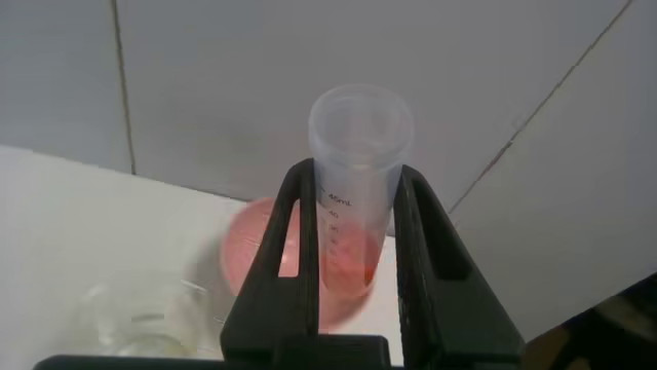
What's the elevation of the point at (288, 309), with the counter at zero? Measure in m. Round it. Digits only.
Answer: 0.27
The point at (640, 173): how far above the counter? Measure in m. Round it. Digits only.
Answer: 0.21
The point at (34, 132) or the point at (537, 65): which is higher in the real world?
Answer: point at (537, 65)
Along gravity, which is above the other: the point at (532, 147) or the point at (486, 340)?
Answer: point at (486, 340)
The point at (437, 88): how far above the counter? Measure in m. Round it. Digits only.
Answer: 0.22
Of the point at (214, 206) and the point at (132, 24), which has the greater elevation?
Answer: point at (132, 24)
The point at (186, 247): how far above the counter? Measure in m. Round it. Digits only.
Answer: 0.00
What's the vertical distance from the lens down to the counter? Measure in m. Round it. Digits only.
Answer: 0.33
